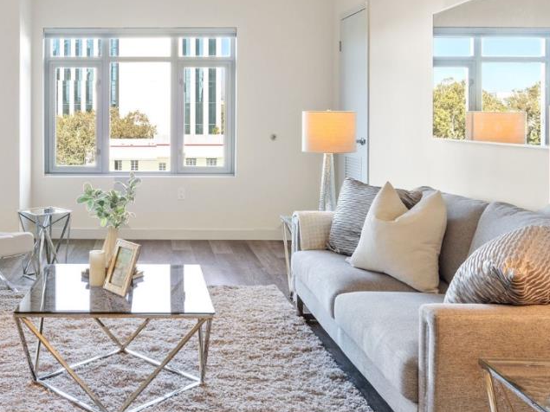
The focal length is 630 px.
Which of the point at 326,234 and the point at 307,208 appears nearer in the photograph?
the point at 326,234

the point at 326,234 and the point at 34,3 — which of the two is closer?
the point at 326,234

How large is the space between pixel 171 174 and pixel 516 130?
11.7 feet

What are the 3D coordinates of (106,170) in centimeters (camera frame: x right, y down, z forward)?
(-165, -33, 603)

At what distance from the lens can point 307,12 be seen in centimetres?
608

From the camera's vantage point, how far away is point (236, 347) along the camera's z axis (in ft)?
11.0

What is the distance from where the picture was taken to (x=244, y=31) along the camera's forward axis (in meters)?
5.97

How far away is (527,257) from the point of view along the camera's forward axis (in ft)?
7.82

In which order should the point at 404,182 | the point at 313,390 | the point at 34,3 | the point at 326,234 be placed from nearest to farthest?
the point at 313,390
the point at 326,234
the point at 404,182
the point at 34,3

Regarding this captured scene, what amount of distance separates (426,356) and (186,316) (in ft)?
2.79

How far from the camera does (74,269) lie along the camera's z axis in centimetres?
316

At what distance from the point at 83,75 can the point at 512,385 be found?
4.96m

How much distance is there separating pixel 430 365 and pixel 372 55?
11.2 ft

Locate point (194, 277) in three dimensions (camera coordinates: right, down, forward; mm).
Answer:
(-400, 342, 3105)

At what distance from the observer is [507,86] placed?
10.7ft

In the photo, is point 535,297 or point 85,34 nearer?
point 535,297

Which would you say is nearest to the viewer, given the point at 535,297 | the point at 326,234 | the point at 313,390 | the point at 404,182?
the point at 535,297

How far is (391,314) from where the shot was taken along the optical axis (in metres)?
2.68

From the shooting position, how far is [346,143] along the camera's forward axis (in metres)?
4.55

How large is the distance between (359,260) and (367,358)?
723mm

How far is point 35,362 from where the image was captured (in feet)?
9.52

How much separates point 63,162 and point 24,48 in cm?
121

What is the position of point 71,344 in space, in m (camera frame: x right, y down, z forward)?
(-1.05, 0.71, 3.20)
